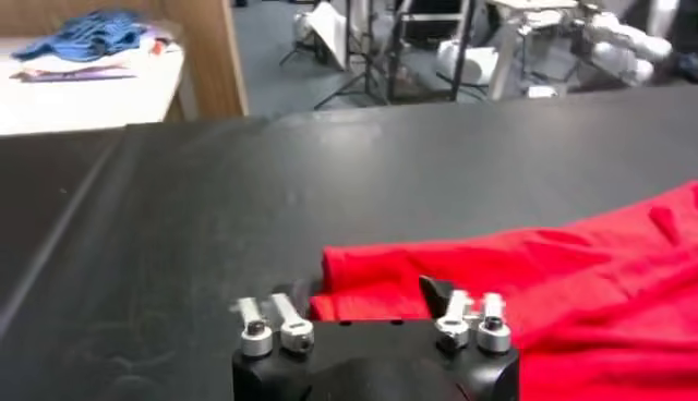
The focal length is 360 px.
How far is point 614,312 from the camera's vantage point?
0.286m

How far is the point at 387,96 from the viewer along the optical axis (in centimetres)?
238.4

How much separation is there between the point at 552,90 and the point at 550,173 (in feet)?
6.363

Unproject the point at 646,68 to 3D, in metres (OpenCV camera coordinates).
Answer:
(1.425, -0.641, 1.703)

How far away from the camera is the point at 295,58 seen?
10.845 feet

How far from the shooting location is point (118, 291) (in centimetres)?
31.5

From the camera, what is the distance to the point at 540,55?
3.414 metres

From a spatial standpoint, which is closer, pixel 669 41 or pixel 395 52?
pixel 669 41

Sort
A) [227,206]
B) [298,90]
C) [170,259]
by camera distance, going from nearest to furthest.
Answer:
[170,259], [227,206], [298,90]

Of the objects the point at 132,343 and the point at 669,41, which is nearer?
the point at 132,343

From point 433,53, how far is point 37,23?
311.8cm

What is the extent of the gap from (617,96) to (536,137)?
0.973 feet

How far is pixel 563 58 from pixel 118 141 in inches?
154.57

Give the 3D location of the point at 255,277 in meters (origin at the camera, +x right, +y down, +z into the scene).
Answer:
(-0.087, 0.070, 0.331)

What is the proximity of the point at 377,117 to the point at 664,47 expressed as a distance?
1.686m

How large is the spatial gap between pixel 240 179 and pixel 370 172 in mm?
166

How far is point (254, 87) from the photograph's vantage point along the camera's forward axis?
2.766m

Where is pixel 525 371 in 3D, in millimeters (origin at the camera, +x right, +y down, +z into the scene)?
(125, 121, 253)

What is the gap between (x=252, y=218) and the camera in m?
0.395

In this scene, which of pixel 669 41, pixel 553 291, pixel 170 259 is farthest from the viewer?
pixel 669 41

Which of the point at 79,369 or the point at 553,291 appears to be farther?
the point at 553,291

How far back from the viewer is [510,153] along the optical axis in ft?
1.711

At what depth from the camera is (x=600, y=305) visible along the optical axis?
28.5 cm
